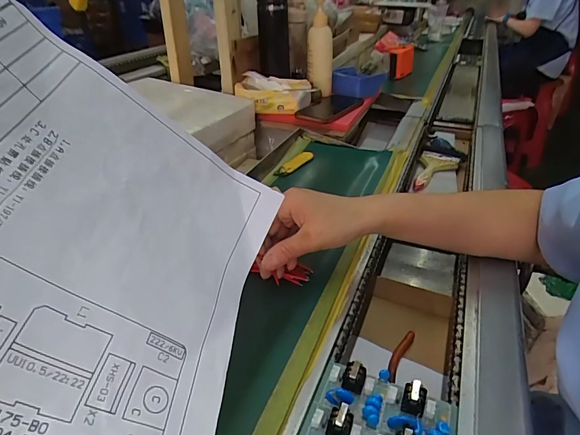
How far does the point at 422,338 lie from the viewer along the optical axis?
1.545ft

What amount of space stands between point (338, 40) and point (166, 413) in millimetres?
1287

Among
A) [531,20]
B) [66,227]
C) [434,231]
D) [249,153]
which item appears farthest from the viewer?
[531,20]

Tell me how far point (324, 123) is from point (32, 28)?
59.1cm

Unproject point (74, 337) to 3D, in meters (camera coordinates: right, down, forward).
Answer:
(-0.084, 0.047, 0.149)

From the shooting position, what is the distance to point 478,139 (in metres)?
0.738

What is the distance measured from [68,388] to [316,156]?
56.0 cm

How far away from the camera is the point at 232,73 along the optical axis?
31.63 inches

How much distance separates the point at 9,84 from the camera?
0.163m

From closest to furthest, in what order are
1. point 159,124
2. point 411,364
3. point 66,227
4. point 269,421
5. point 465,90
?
1. point 66,227
2. point 159,124
3. point 269,421
4. point 411,364
5. point 465,90

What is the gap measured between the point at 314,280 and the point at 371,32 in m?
1.727

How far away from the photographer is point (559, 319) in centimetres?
69.0

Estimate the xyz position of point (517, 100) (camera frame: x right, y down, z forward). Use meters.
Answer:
(1.197, -0.617, 2.014)

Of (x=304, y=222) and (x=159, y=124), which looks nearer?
(x=159, y=124)

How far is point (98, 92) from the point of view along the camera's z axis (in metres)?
0.192

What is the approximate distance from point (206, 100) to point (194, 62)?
59.7cm

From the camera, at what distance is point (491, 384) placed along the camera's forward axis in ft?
0.944

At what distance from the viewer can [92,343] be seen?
0.152 m

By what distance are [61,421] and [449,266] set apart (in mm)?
554

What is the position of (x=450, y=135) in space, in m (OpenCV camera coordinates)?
(0.429, -0.220, 1.024)

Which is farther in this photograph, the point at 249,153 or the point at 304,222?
the point at 249,153

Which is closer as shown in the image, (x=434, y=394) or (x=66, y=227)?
(x=66, y=227)

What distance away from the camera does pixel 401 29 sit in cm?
218.0
